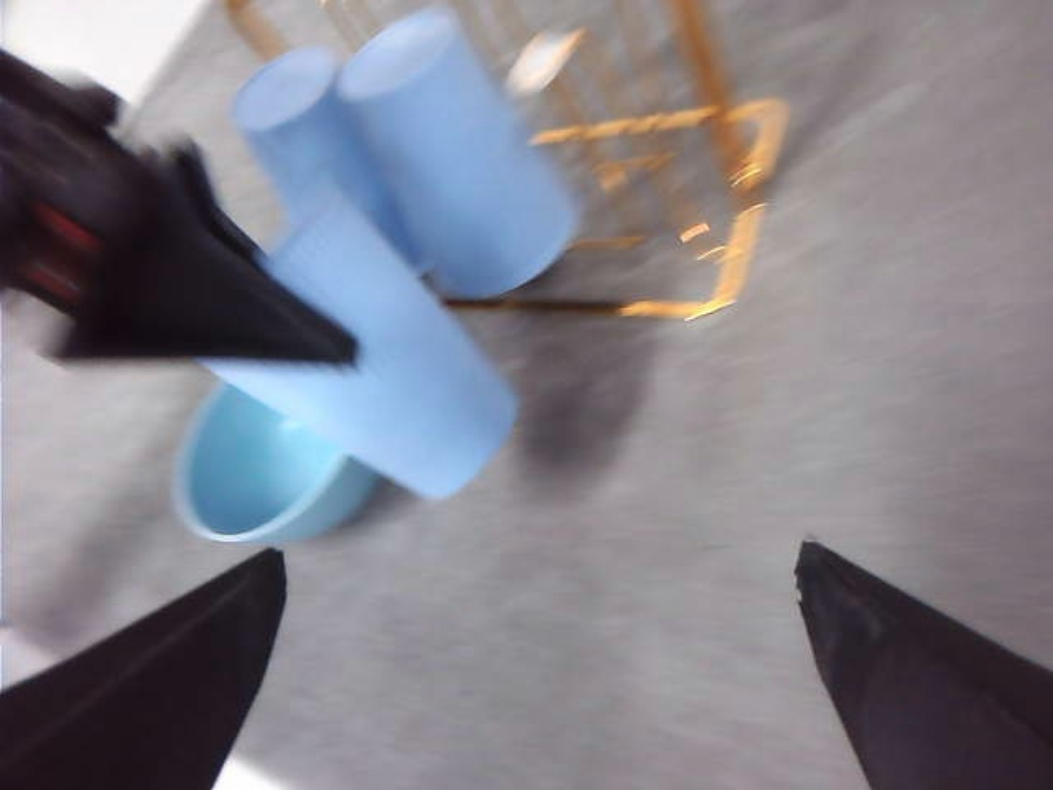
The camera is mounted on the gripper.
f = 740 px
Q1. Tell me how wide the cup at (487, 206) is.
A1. Approx. 2.6 inches

